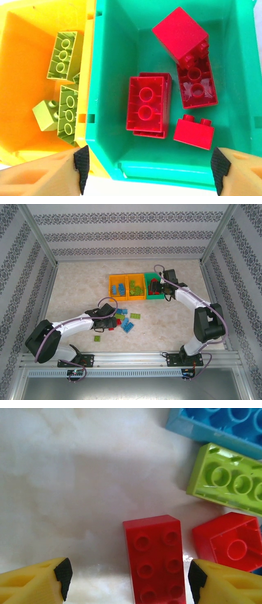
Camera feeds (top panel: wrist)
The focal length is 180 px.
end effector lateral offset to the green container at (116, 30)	Left 3 cm.
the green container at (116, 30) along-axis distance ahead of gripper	11 cm.
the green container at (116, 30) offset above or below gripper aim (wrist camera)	Up 5 cm.
